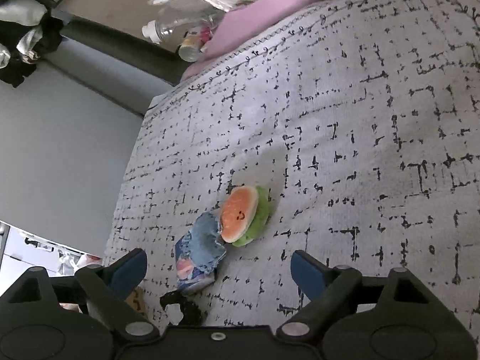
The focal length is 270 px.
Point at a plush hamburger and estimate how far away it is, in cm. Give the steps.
Location: (245, 213)
Opposite edges: (231, 242), (257, 186)
Size in the image = √((257 - 231)² + (242 - 186)²) = 62 px
True size ≈ 5.9 cm
Depth = focal length × true size / size in the image = 270 × 5.9 / 62 = 25.7 cm
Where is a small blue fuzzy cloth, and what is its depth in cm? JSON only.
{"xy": [202, 245], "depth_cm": 26.3}
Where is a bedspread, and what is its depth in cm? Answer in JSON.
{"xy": [360, 108], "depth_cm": 20.8}
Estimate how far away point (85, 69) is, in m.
1.255
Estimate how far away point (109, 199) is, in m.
1.439
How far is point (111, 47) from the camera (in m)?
0.599
